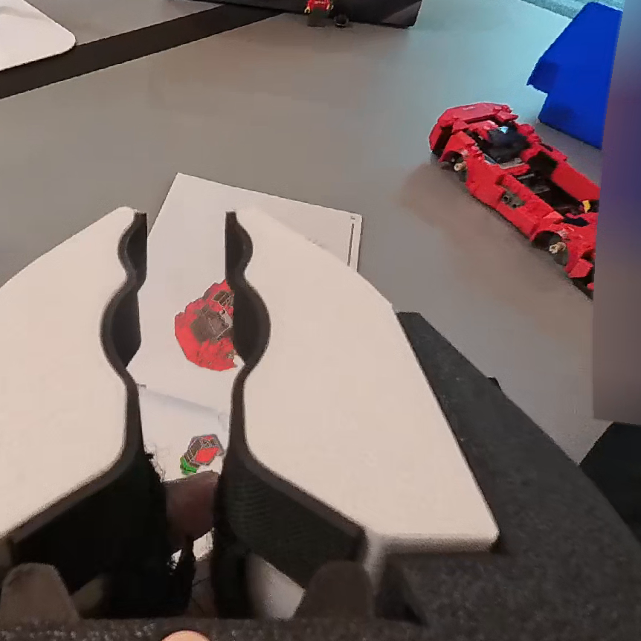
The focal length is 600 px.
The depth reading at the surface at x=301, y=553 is 7.5 cm.
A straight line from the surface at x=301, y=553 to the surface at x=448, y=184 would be 40.6 cm long.
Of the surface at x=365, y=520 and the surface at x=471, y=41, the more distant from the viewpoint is the surface at x=471, y=41.
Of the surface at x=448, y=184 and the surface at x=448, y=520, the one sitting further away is the surface at x=448, y=184.
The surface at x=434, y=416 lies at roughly 8.4 cm from the camera.
